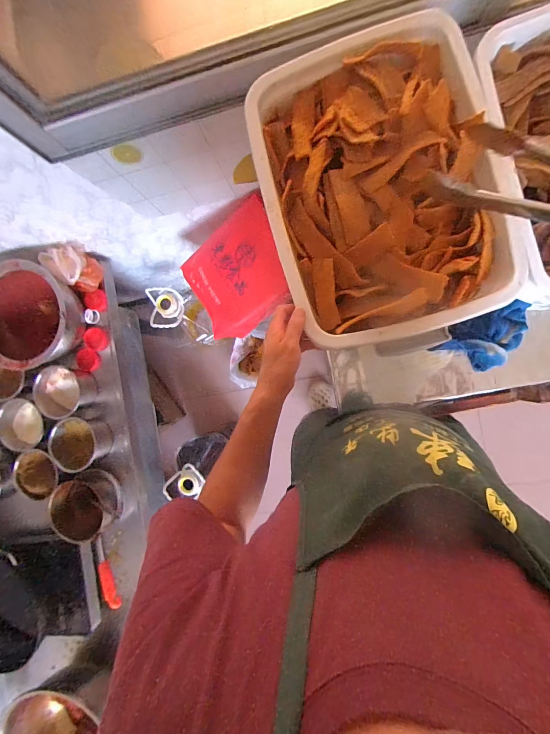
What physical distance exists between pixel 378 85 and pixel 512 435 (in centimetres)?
150.8

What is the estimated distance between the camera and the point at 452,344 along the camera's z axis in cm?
65.1

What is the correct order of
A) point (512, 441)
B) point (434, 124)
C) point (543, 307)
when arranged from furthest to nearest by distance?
point (512, 441) > point (543, 307) > point (434, 124)

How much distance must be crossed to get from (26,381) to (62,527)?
0.443 m

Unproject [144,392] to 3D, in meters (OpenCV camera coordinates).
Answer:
(-0.446, 0.086, 1.111)

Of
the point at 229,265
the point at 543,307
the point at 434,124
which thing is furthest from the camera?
the point at 229,265

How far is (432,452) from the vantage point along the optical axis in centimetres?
36.7

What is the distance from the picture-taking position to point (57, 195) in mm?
718

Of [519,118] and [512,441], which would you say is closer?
[519,118]

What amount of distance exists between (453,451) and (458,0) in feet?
2.139

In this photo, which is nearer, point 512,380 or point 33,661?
point 512,380

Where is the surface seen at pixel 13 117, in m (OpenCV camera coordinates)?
(-0.416, -0.398, 0.519)

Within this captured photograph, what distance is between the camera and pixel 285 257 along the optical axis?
0.478m

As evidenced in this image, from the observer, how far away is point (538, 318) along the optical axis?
0.633m

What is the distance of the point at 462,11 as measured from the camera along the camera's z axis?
1.615ft

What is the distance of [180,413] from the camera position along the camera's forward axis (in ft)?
4.974

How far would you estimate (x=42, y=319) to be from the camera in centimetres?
105.7

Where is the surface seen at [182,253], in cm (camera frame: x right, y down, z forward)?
(-30.9, -38.0, 108.9)

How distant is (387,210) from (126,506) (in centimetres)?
104.8

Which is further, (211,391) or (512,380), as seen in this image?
(211,391)

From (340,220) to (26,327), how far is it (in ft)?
3.349

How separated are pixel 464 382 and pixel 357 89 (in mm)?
533

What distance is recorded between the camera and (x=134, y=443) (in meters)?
1.033
